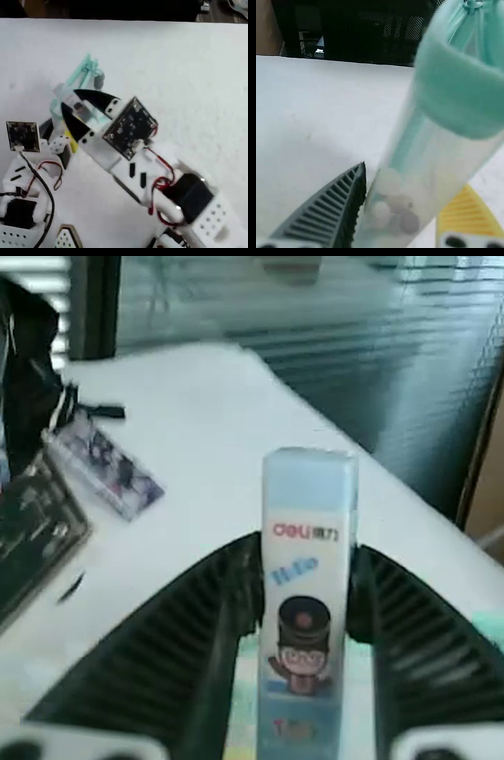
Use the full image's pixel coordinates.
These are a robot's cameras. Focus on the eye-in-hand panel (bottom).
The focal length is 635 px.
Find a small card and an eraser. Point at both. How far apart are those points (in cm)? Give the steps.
Small card: pixel (102, 468), depth: about 52.1 cm
Eraser: pixel (306, 496), depth: about 12.5 cm
Difference in the image plane: about 18.1 cm
Depth difference = 52.1 - 12.5 = 39.6 cm
Straight-line distance = sqrt(difference in the image plane^2 + depth difference^2) = sqrt(18.1^2 + 39.6^2) = 43.5 cm
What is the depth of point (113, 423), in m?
0.61
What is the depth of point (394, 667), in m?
0.10
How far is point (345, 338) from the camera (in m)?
0.97
